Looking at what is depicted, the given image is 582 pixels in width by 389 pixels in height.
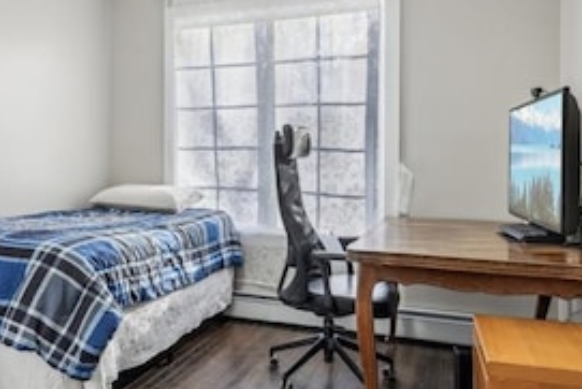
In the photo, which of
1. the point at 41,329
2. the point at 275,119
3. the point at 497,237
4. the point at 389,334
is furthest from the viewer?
the point at 275,119

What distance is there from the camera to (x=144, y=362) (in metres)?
3.00

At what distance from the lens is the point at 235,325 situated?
4034 millimetres

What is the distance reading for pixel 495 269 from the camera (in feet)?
7.21

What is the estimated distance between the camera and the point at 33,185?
3.63 metres

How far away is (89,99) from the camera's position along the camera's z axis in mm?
4200

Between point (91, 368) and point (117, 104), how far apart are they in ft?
8.88

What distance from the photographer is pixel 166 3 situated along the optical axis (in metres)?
4.28

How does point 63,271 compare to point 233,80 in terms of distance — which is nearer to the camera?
point 63,271

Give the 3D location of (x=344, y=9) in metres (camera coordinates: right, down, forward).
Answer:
(0.32, -1.25, 3.97)

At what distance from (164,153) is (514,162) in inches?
95.7

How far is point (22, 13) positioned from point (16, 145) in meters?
0.86

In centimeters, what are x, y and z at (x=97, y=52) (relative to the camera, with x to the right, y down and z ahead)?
(-153, -112, 428)

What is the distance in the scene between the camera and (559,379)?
1701 mm

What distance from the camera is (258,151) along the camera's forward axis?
4.22 metres

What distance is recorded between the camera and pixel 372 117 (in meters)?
4.00

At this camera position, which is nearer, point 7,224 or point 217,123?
point 7,224

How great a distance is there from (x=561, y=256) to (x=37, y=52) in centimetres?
317

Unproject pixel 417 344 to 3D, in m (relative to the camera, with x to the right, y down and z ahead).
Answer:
(0.73, 0.92, 3.83)

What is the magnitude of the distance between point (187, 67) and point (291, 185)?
1.72m

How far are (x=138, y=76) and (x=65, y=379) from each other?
2.76 metres

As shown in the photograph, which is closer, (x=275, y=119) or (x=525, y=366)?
(x=525, y=366)

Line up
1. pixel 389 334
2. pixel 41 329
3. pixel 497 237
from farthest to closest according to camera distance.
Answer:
pixel 389 334 > pixel 497 237 > pixel 41 329
